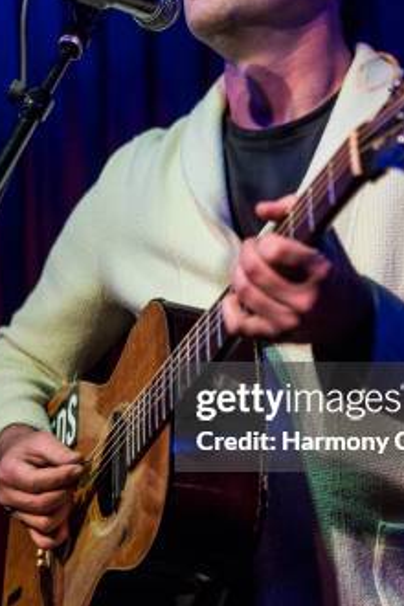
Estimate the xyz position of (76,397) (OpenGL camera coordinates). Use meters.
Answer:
(-0.25, -0.19, -2.49)

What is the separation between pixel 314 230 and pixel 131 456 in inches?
27.0

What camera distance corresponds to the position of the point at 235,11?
2393 mm

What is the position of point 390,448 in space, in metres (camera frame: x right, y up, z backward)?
(0.29, -0.22, -1.91)

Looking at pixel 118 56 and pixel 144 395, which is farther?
pixel 118 56

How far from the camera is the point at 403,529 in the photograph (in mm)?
1918

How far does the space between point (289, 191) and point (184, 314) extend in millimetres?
388

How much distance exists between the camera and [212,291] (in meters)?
2.27

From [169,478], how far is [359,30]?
1207 millimetres

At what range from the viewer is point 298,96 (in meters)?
2.42

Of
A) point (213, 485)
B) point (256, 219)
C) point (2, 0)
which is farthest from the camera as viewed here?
point (2, 0)

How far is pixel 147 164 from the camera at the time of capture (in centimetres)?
260

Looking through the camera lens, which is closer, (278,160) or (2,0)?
(278,160)

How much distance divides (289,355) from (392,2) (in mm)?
2951

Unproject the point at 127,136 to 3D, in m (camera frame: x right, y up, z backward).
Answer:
(-0.26, 0.59, -4.40)

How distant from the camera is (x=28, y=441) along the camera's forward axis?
7.93 feet

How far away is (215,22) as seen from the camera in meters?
2.41

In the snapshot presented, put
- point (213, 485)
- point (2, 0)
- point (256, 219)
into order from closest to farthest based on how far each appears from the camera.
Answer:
1. point (213, 485)
2. point (256, 219)
3. point (2, 0)

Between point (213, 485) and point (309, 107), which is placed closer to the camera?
point (213, 485)

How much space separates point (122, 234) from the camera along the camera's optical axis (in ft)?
8.27

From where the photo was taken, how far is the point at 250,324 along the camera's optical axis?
1525 mm

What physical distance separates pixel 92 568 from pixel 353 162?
3.15 ft

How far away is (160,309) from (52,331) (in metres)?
0.65
